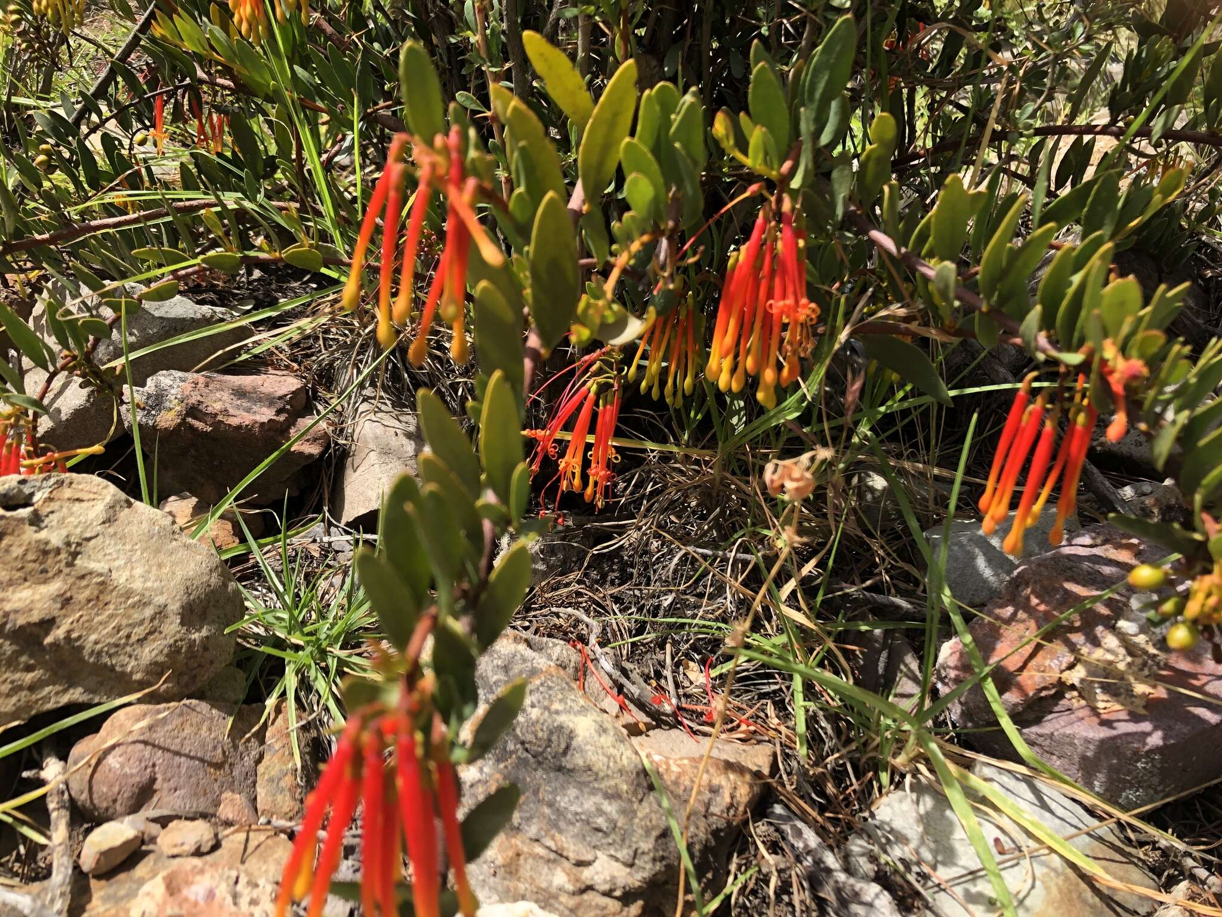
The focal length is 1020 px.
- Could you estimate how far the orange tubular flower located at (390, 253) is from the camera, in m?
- 0.257 meters
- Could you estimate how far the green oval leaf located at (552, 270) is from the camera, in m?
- 0.280 meters
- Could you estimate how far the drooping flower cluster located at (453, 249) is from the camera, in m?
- 0.252 meters
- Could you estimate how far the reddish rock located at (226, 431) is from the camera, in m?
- 0.566 meters
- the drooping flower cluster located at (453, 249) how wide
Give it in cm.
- 3.5 centimeters
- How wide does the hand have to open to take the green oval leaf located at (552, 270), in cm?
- 1.4 centimeters
